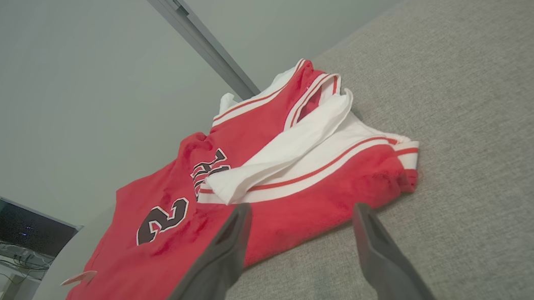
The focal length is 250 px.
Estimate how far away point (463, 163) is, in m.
0.138
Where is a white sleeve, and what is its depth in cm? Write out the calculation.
Position in the image: (231, 182)
Edge pixels: (214, 193), (351, 104)
Span in the image = √((351 − 214)² + (193 − 104)²) = 163 px
True span ≈ 12.3 cm
Depth = focal length × true span / span in the image = 250 × 12.3 / 163 = 18.9 cm
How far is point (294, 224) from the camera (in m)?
0.159
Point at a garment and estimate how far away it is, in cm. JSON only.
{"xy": [290, 157], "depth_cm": 18.8}
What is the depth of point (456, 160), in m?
0.141
